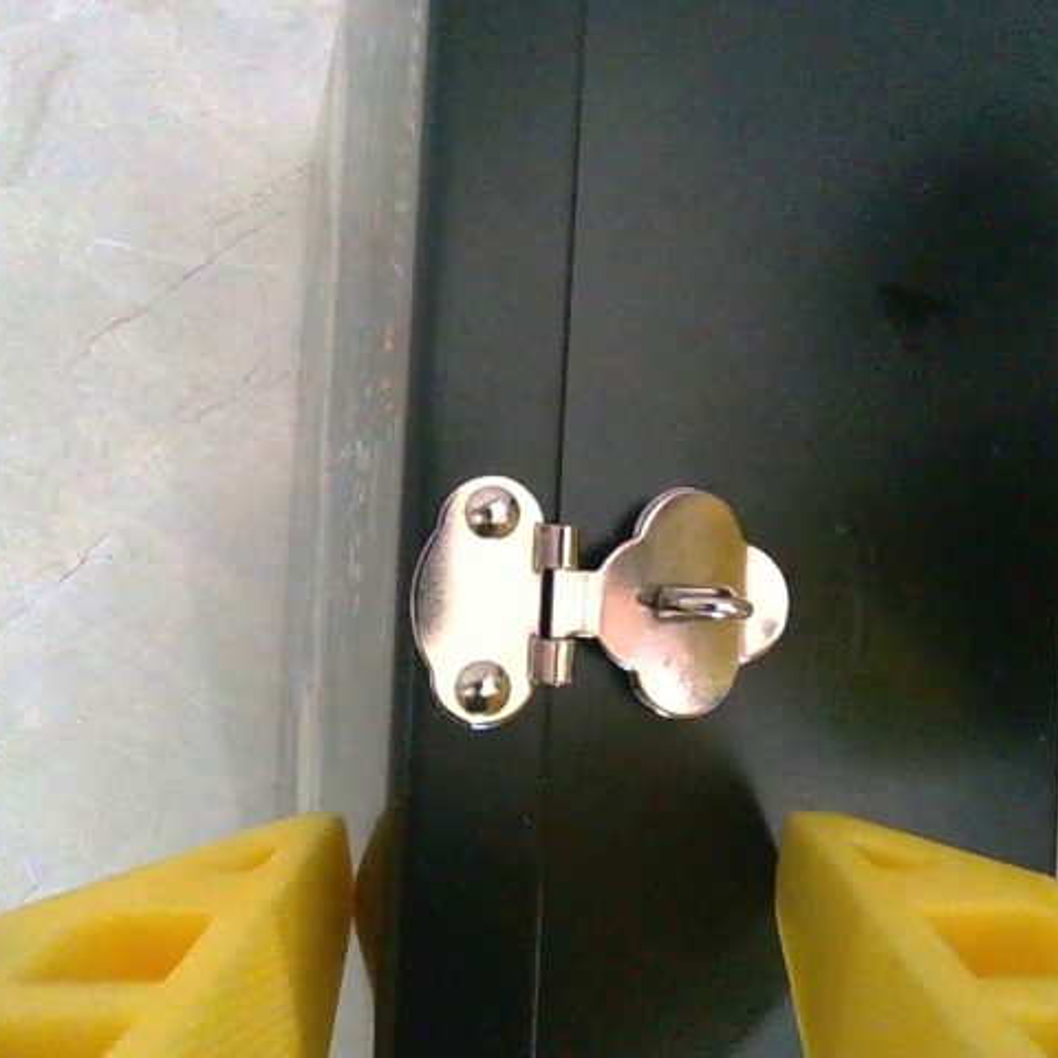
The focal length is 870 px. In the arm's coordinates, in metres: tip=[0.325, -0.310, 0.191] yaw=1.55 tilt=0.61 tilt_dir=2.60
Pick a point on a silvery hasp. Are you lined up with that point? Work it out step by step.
Silvery hasp: at (605, 600)
Going straight down, the gripper lands at: (565, 859)
Gap right in the image: about 0.000 m
Gap up in the image: about 0.028 m
Image right, in the arm's axes = (cos(yaw), sin(yaw)) = (cos(1.55), sin(1.55)) = (0.021, 1.000)
Image up, in the arm's axes = (-sin(yaw), cos(yaw)) = (-1.000, 0.021)
Move = gap right * image right + gap up * image up = 0.000 * (0.021, 1.000) + 0.028 * (-1.000, 0.021) = (-0.028, 0.001) m
New position = tip + move = (0.325, -0.310) + (-0.028, 0.001) = (0.297, -0.309) m
Distance to move = sqrt((-0.028)^2 + 0.001^2) = 0.028 m
Lined up (within 0.02 m)? 0.028 >= 0.02, so no
